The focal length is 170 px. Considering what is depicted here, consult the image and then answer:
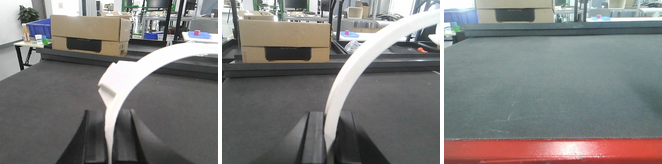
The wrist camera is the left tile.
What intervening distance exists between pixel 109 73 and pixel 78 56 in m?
0.97

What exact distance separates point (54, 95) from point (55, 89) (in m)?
0.05

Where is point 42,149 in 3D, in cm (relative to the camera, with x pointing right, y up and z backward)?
(-18.5, -20.3, -46.7)

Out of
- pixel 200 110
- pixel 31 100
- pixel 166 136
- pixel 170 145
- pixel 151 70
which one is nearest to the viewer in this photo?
pixel 151 70

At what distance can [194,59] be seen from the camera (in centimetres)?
105.6

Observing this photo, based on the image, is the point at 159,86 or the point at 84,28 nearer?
the point at 159,86

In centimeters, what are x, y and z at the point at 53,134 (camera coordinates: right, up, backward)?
(-17.1, -17.9, -52.2)

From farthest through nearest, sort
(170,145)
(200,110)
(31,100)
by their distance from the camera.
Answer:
(31,100) → (200,110) → (170,145)

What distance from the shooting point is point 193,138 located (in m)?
0.51

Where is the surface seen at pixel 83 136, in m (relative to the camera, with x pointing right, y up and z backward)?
(-0.012, -0.030, -0.083)

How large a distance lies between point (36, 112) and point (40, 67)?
491 mm

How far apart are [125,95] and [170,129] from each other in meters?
0.51

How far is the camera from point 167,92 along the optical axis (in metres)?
0.76

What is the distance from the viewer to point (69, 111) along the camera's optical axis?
62.4 cm

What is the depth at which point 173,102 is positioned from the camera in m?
0.68

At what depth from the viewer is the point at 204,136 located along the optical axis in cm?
51.6

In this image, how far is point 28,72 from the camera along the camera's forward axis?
3.164ft

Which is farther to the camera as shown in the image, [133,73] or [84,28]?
[84,28]

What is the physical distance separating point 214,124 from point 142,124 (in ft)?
1.95

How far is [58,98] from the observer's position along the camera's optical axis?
705mm

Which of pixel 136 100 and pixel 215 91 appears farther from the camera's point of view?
pixel 215 91

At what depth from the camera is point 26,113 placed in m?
0.62

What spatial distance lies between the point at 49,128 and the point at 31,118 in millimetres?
94
